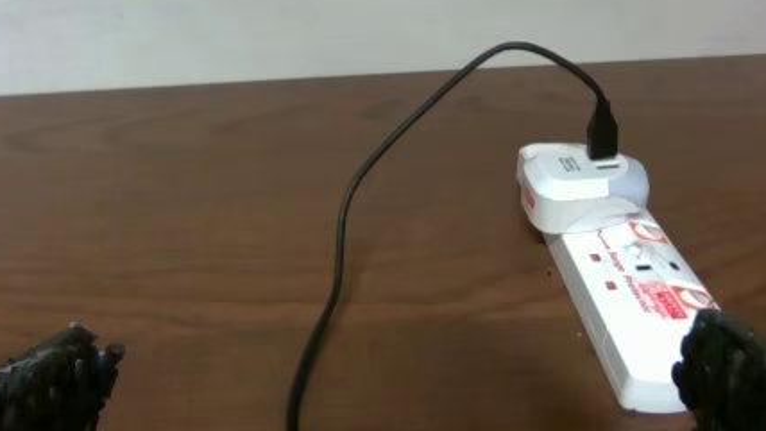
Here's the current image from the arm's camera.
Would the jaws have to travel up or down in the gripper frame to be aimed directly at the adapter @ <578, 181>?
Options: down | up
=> down
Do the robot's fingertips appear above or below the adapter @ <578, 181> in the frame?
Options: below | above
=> below
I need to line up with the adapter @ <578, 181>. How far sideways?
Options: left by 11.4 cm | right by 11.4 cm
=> right by 11.4 cm
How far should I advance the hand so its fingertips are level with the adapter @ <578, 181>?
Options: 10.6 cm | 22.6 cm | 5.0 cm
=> 22.6 cm
